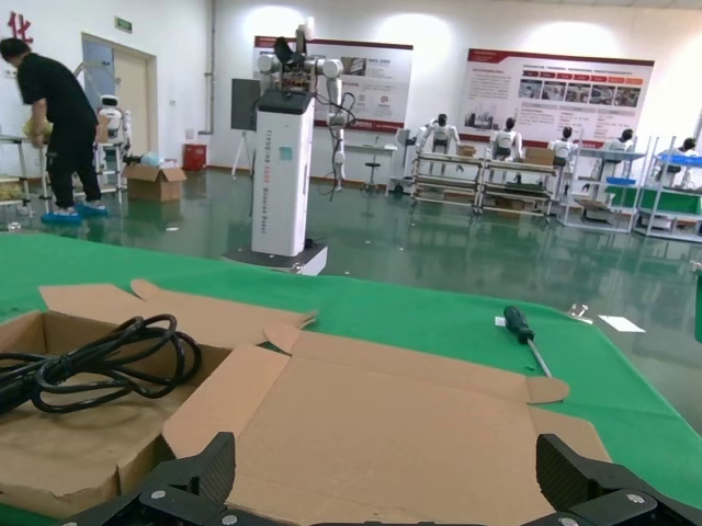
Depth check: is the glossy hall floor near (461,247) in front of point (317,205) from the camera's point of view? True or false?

true

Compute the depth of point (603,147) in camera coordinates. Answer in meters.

about 5.930 meters

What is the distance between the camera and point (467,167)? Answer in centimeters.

about 607.2 centimeters

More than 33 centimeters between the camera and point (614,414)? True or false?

true

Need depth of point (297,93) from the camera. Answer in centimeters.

about 246.5 centimeters

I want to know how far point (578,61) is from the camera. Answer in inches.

about 230.1 inches

